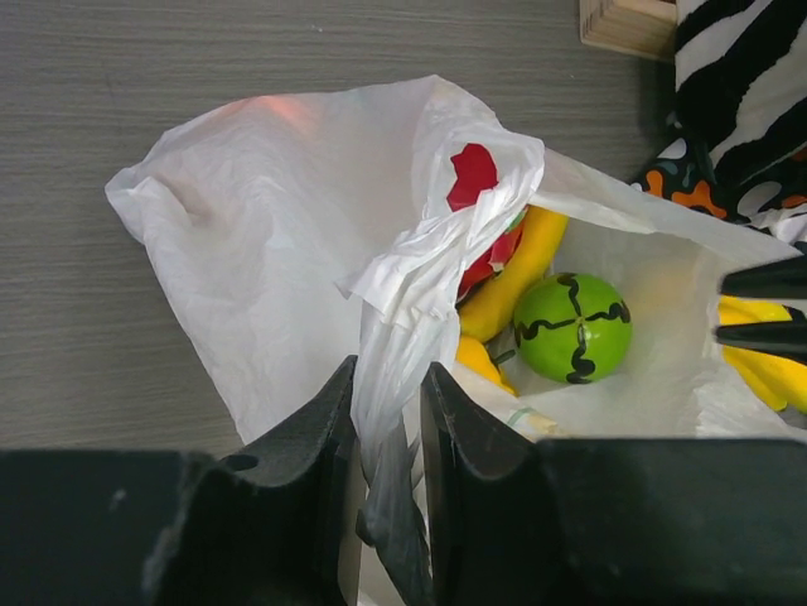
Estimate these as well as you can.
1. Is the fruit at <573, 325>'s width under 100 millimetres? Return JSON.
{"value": true}
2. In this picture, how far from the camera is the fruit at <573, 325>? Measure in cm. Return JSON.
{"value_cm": 32.8}
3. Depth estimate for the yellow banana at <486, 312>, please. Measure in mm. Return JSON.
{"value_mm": 376}
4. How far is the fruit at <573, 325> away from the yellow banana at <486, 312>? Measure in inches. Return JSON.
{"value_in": 2.7}
